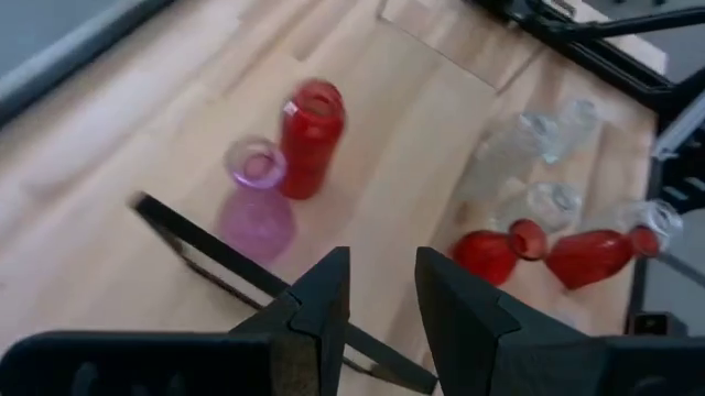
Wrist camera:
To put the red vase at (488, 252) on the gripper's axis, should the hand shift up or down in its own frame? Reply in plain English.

In the gripper's own frame, pointing straight at the red vase at (488, 252) requires the gripper to move down.

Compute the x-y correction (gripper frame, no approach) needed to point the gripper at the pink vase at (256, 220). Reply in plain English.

Move 9 centimeters to the left and 5 centimeters down.

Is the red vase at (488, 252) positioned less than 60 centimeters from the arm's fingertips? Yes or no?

Yes.

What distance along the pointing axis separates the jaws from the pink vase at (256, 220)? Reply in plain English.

Something like 16 centimeters.

